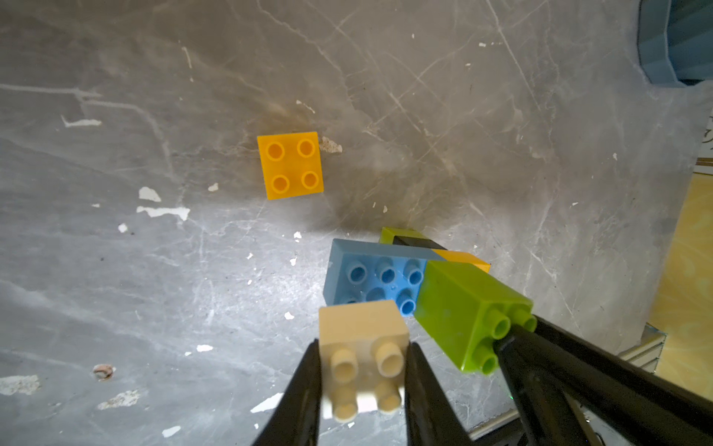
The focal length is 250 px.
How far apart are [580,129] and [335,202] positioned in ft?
0.803

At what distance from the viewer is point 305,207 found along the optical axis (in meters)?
0.162

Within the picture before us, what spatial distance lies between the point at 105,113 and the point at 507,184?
0.272 meters

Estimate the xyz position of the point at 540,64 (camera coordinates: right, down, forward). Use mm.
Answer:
(147, -116, 201)

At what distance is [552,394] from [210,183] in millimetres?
181

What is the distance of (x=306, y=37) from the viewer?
0.140 m

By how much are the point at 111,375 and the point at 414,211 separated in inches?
8.41

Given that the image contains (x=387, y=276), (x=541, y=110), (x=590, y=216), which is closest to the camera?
(x=387, y=276)

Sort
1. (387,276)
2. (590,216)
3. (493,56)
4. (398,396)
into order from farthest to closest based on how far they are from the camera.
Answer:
(590,216) → (493,56) → (387,276) → (398,396)

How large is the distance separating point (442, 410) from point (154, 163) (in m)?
0.161

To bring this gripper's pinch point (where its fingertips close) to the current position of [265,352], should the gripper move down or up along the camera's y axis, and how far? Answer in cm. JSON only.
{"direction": "down", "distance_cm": 3.9}

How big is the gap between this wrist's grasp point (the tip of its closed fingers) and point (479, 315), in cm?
4.9

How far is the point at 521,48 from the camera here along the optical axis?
7.53 inches

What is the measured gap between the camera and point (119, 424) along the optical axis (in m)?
0.153

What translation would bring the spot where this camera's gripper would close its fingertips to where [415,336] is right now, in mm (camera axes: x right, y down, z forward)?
(51, 49, 127)

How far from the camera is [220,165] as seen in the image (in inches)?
5.53

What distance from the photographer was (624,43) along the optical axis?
0.751 feet

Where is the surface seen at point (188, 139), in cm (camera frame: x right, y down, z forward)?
(-9.0, -3.9, 13.2)

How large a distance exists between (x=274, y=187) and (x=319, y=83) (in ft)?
0.215

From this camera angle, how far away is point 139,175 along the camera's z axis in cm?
12.9

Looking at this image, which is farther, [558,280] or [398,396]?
[558,280]

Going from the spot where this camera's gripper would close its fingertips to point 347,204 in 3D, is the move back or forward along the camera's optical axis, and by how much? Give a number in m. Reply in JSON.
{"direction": "forward", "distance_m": 0.076}

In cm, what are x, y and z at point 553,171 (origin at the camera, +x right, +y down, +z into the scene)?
(18.4, -4.1, 23.5)

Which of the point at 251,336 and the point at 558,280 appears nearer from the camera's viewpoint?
the point at 251,336

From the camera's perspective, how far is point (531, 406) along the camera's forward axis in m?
0.094

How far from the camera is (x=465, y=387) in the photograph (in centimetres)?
26.6
